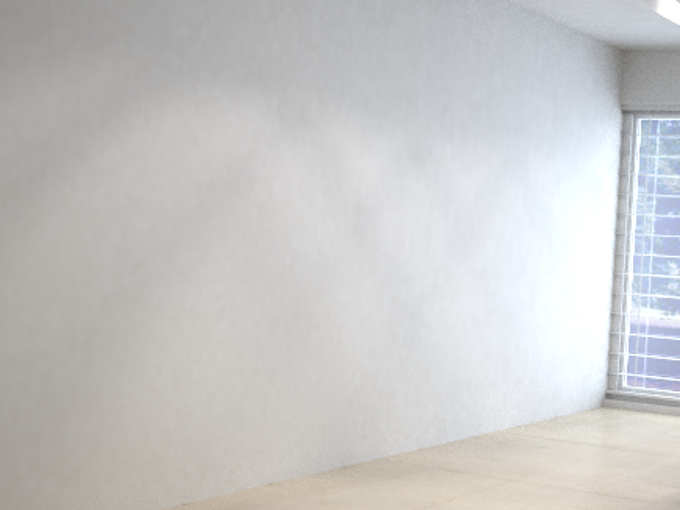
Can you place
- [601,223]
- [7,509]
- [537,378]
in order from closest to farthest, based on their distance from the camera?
1. [7,509]
2. [537,378]
3. [601,223]

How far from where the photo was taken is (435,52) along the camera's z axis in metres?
7.18

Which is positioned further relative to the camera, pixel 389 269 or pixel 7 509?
pixel 389 269

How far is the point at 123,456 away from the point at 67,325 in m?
0.62

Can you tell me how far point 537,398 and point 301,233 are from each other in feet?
9.84

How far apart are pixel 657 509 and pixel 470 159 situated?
2.37 meters

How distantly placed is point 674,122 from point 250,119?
4689mm

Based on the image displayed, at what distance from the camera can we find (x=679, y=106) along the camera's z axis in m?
9.44

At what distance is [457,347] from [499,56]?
1682 mm

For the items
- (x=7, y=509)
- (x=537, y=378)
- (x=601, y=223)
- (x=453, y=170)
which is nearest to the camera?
(x=7, y=509)

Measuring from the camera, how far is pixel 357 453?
22.1 ft

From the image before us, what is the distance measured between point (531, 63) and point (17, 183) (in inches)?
171

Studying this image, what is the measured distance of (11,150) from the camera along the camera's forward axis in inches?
181

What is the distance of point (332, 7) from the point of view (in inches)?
247

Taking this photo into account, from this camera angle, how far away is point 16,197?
4641 mm

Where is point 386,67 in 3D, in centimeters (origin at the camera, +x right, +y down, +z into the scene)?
(23, -92, 673)

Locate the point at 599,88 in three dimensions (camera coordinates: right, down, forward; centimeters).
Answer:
(175, -113, 925)

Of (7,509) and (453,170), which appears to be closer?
(7,509)

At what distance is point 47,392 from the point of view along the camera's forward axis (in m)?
4.84

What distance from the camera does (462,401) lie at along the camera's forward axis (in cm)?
771

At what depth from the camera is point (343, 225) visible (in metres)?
6.49

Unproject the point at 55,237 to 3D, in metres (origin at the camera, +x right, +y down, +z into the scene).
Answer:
(-0.99, -0.06, 4.82)

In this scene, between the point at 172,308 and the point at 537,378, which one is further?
the point at 537,378
